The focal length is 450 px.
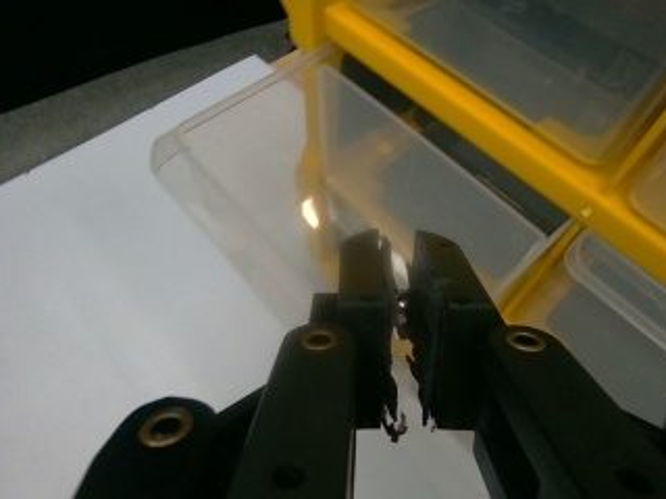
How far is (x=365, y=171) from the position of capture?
21.2cm

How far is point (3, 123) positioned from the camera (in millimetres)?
1112

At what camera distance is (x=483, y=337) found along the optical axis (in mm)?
74

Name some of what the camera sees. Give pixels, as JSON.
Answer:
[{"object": "clear drawer", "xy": [254, 167]}]

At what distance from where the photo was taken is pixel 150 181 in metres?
0.409

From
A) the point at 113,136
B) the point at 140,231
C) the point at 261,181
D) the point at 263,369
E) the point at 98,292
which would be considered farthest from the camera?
the point at 113,136

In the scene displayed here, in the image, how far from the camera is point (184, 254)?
37.0 cm

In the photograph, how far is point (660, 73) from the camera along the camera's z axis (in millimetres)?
101

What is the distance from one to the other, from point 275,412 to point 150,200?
37.8 centimetres

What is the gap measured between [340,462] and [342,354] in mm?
20

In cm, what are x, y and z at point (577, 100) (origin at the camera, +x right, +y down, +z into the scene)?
(6.7, -4.1, 12.0)

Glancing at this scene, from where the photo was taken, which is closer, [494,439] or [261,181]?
[494,439]

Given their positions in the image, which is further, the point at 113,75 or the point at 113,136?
the point at 113,75

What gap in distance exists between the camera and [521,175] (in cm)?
14.2

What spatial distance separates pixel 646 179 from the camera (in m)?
0.116

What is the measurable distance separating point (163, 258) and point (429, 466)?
25.2cm

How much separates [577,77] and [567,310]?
95 millimetres

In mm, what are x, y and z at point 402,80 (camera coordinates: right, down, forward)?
(25, -61, 162)
